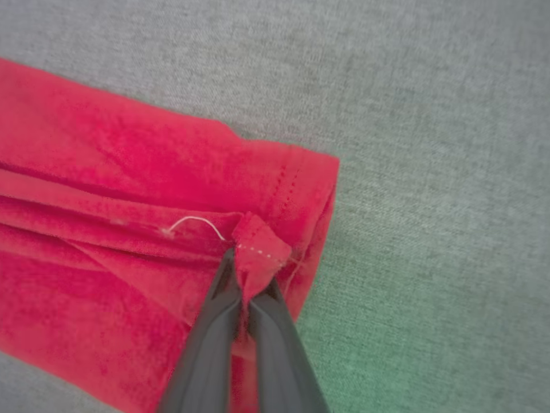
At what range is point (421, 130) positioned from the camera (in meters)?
0.115

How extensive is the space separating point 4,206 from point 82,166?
0.036 metres

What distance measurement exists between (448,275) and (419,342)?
0.027 m

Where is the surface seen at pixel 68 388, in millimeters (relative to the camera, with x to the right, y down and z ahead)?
(-88, 78, 108)

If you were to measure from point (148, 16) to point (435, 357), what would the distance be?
17.8 cm

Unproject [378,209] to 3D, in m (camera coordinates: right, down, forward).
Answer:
(0.039, 0.001, 0.111)

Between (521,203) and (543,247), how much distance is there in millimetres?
18

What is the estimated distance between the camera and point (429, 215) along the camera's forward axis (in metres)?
0.112

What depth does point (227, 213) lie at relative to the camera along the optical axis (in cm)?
9.9

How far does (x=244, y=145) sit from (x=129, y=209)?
0.048 meters

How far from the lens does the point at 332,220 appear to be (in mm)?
110

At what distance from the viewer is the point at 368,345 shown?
10.8 cm

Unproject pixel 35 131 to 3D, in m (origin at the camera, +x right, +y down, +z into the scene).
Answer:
(-0.096, -0.031, 0.101)

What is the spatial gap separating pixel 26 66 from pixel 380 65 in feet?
0.483

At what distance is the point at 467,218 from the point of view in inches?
4.44

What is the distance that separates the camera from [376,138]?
113mm

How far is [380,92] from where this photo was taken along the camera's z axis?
0.115 meters

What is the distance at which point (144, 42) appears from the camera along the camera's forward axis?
0.113 m
